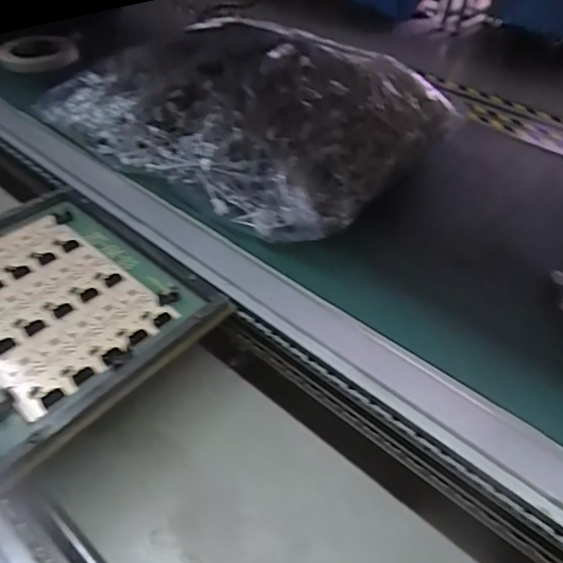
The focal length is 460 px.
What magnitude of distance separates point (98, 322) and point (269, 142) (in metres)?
0.247

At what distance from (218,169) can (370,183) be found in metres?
0.165

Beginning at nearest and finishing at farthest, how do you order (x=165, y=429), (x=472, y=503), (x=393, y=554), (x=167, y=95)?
(x=472, y=503) → (x=393, y=554) → (x=165, y=429) → (x=167, y=95)

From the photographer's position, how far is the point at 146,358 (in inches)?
13.56

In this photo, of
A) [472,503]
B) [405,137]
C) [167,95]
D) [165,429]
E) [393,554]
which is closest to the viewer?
[472,503]

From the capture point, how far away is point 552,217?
19.51 inches

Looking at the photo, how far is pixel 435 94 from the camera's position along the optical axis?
20.65 inches

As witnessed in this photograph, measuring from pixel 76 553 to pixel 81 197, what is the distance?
0.331m

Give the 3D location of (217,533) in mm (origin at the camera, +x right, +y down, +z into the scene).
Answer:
(-52, 202, 367)

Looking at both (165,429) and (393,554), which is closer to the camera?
(393,554)

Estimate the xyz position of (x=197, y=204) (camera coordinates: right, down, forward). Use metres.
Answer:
(-0.092, -0.085, 0.501)

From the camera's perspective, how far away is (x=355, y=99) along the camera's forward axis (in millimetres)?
462

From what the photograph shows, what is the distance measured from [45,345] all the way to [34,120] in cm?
37.8

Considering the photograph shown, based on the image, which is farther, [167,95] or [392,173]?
[167,95]

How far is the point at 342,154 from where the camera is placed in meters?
0.456

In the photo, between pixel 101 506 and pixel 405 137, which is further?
pixel 405 137

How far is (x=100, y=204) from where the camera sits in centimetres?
47.9

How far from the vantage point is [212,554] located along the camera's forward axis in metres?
0.357

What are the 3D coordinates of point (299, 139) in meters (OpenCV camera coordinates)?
(0.018, -0.141, 0.456)

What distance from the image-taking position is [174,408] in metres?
0.438

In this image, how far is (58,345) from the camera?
35.4 centimetres

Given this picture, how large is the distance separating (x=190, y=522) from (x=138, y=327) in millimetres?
164

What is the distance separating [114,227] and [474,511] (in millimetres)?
393
